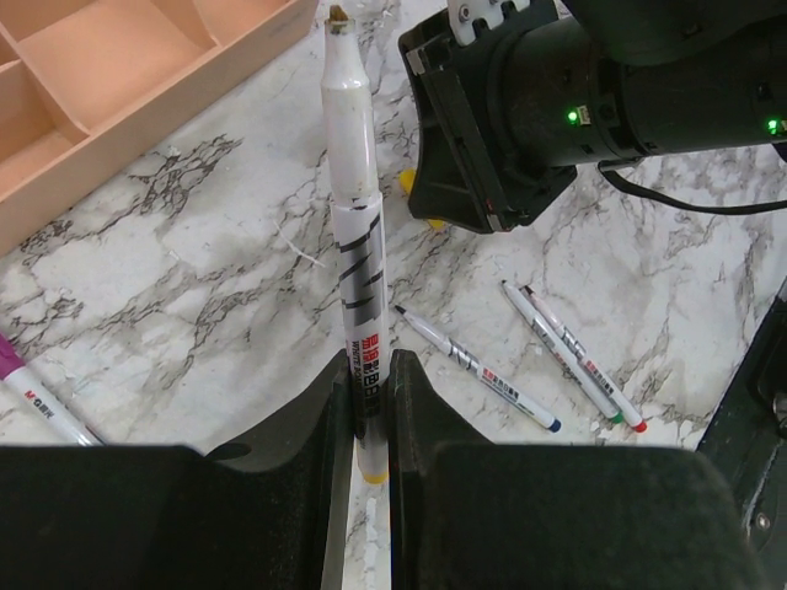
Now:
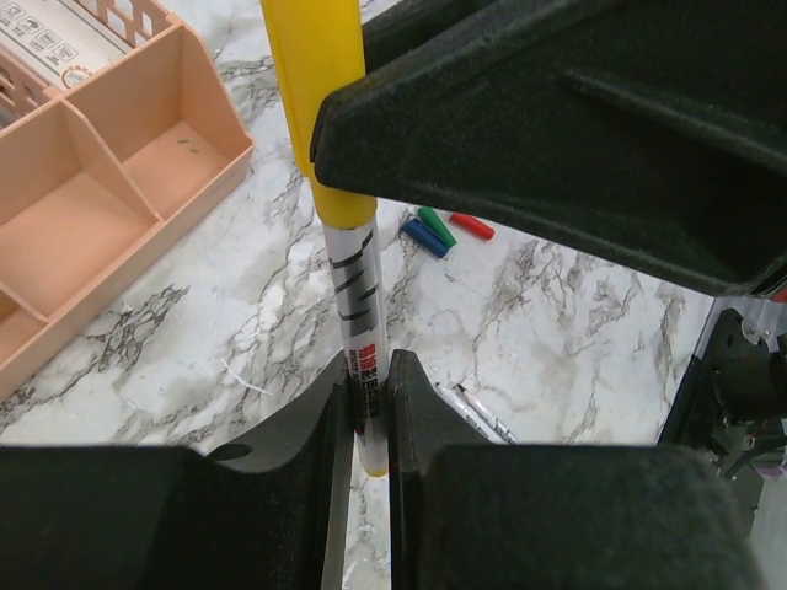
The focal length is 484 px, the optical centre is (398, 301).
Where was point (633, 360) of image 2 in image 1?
[713, 291]
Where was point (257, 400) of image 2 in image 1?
[309, 270]
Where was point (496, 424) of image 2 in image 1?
[563, 333]
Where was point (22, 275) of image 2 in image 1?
[63, 87]
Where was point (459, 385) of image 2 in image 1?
[526, 287]
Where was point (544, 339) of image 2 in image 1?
[619, 254]
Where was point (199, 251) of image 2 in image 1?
[255, 103]
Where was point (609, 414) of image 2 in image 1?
[682, 344]
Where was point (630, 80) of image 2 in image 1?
moved
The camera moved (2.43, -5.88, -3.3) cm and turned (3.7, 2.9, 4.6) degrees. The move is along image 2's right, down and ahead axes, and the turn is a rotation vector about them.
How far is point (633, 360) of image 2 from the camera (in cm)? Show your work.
Match in image 1: (713, 291)
Lens distortion: small
Corrected for the turn = (713, 291) rotated by (-3.7, -2.9, -4.6) degrees = (678, 299)
Shift in y = 299 - 360 = -61 px
Pixels from centre = 299 - 301 = -2 px
Depth = (focal length · move down - pixels from centre · move ahead) / shift = (484 · (-5.88) - (-2) · (-3.3)) / (-61) = (-2845.92 - 6.6) / (-61) = -2852.52 / (-61) = 46.8 cm
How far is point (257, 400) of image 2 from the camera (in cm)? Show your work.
Match in image 1: (309, 270)
Lens distortion: small
Corrected for the turn = (309, 270) rotated by (-3.7, -2.9, -4.6) degrees = (283, 309)
Shift in y = 309 - 400 = -91 px
Pixels from centre = 309 - 301 = 8 px
Depth = (focal length · move down - pixels from centre · move ahead) / shift = (484 · (-5.88) - 8 · (-3.3)) / (-91) = (-2845.92 - (-26.4)) / (-91) = -2819.52 / (-91) = 31.0 cm
